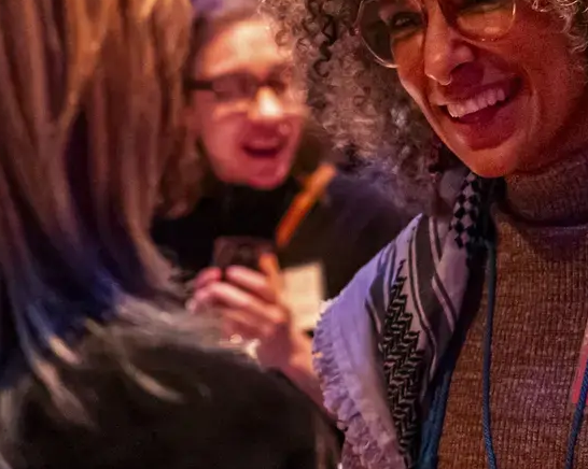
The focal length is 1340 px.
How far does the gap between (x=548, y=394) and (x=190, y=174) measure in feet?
5.51

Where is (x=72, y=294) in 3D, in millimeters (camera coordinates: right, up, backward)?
(-161, -43, -966)

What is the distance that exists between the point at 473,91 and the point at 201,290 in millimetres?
909

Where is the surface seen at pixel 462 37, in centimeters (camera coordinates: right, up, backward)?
(19, 23, -155)

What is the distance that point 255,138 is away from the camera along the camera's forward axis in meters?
3.11

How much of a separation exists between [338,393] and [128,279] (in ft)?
2.53

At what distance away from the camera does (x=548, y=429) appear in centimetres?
150

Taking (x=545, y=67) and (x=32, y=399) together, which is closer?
(x=32, y=399)

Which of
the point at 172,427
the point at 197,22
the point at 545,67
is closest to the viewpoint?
the point at 172,427

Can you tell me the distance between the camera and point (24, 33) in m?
0.95

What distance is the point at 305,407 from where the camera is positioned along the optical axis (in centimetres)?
96

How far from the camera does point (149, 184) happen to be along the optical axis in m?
1.01

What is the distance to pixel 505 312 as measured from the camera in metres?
1.60

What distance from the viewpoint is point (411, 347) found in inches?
65.2

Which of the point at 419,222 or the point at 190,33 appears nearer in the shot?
the point at 190,33

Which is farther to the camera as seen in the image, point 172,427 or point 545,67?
point 545,67

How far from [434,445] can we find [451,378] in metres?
0.09

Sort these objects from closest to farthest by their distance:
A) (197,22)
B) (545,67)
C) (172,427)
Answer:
(172,427)
(545,67)
(197,22)

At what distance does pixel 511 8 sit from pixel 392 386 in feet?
1.59

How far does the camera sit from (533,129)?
1.53 m

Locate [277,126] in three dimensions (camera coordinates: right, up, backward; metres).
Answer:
(-0.04, 0.25, -3.11)

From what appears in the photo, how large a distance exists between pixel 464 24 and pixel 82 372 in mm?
790

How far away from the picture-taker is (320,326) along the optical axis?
178 cm
